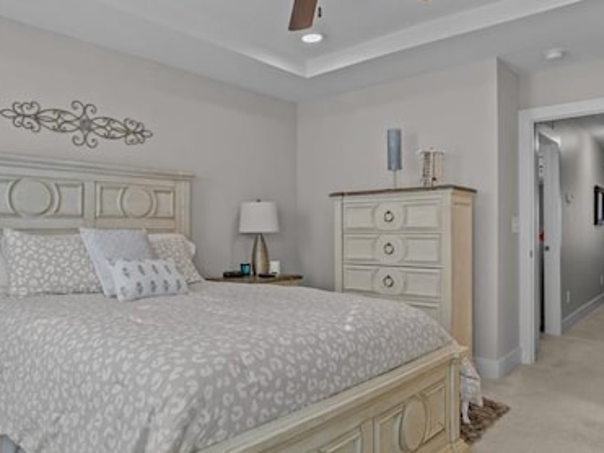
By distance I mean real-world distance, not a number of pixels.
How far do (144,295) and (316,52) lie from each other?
2601 millimetres

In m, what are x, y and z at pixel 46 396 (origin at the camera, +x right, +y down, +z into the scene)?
(-0.89, 0.59, 1.70)

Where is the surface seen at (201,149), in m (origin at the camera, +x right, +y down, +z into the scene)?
(-0.86, -0.66, 4.26)

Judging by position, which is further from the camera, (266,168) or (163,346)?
(266,168)

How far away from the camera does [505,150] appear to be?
421 centimetres

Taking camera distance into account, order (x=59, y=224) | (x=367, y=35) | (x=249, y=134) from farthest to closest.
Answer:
(x=249, y=134)
(x=367, y=35)
(x=59, y=224)

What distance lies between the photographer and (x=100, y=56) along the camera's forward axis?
3514 millimetres

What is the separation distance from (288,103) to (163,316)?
3.59 m

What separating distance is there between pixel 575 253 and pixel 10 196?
6.44 m

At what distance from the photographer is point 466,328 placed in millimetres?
3831

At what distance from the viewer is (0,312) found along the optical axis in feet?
7.31

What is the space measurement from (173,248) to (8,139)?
1.23m

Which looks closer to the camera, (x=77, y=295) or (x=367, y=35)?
(x=77, y=295)

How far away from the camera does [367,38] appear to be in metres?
3.95

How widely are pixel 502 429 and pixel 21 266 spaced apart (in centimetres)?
281

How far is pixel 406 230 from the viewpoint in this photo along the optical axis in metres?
3.86

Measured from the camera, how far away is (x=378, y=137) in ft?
15.4

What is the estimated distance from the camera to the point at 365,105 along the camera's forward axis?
4804mm

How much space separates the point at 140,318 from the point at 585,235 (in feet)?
22.8

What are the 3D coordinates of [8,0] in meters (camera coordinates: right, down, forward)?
(-1.69, -1.30, 2.80)

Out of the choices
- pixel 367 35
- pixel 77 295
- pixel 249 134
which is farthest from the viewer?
pixel 249 134

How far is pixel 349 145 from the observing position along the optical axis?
4.89 m

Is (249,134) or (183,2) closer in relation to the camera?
(183,2)
